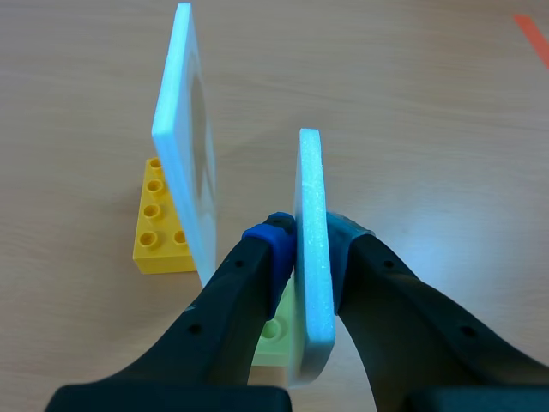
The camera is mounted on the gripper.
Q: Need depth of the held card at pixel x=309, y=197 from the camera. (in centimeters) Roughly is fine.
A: 11
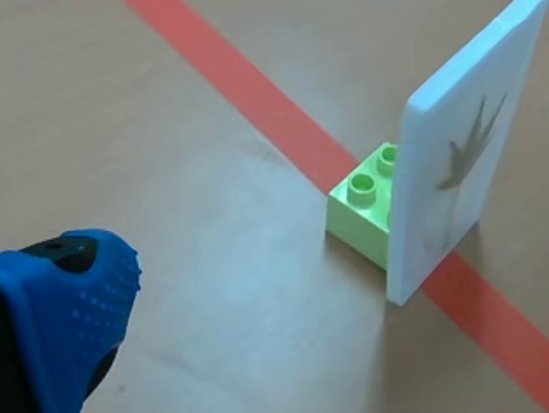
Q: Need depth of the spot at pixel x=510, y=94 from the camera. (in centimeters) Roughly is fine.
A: 18
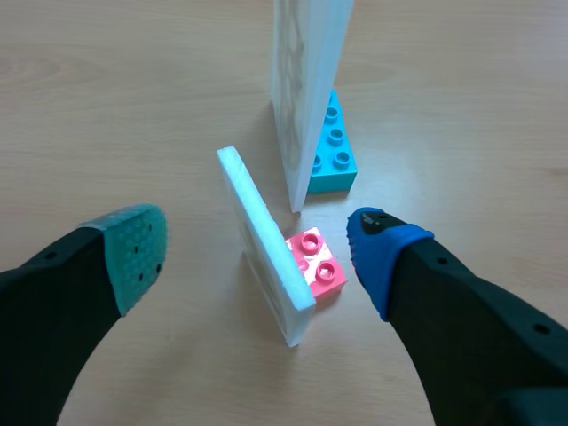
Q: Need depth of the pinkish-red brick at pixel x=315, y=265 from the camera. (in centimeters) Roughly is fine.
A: 18
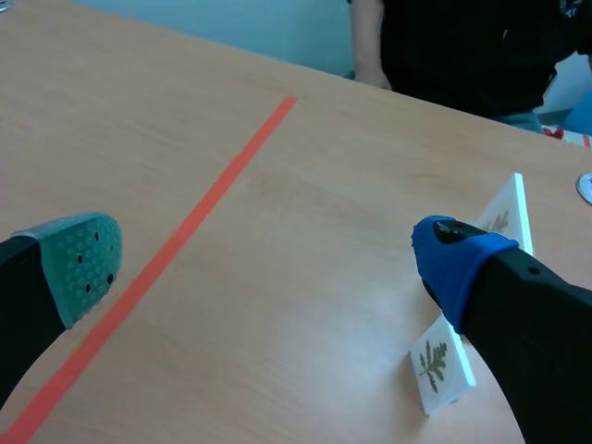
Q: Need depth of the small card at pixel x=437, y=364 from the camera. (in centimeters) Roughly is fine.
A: 30
